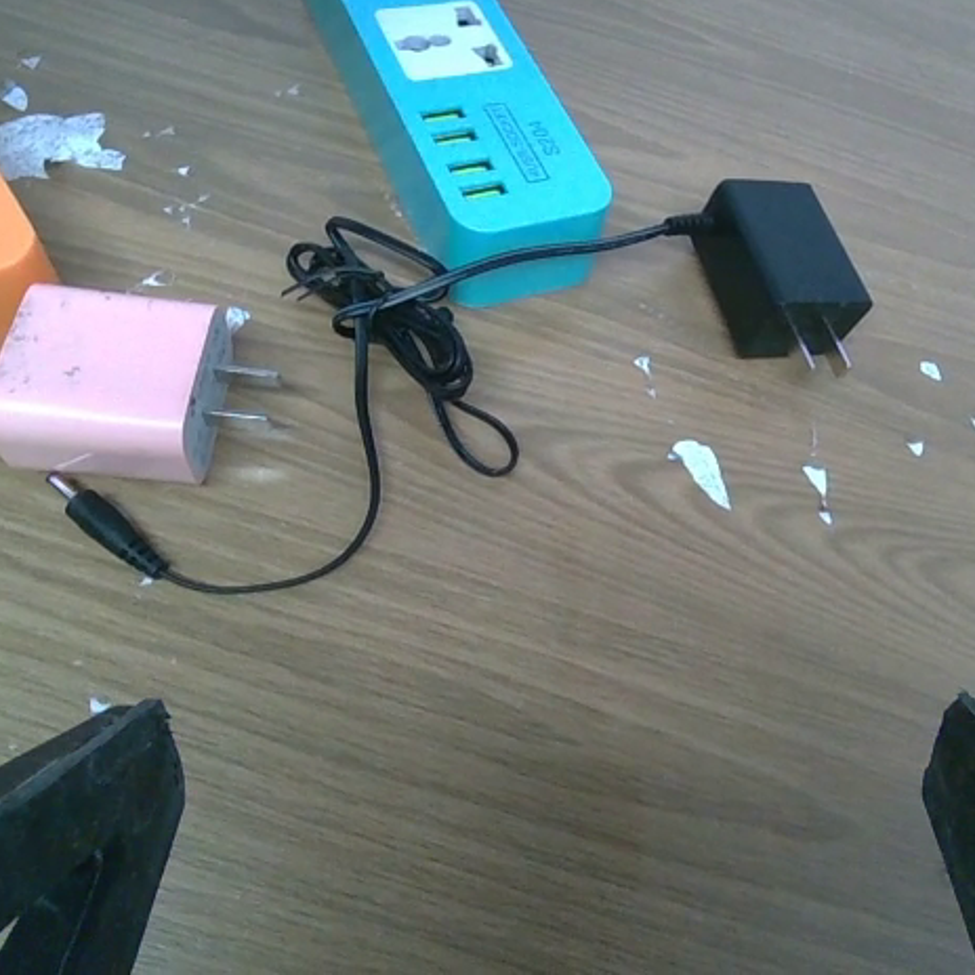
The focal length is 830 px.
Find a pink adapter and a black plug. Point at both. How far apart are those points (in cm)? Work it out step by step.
Pink adapter: pixel (110, 381), depth ≈ 18.0 cm
Black plug: pixel (786, 286), depth ≈ 23.0 cm
Gap in the image plane ≈ 16.6 cm
Depth gap = 23.0 - 18.0 = 5.0 cm
Total distance = sqrt(gap in the image plane^2 + depth gap^2) = sqrt(16.6^2 + 5.0^2) = 17.3 cm
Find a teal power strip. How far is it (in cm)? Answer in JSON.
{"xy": [482, 150], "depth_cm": 23.0}
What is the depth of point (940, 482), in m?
0.242
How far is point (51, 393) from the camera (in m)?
0.176
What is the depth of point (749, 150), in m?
0.298
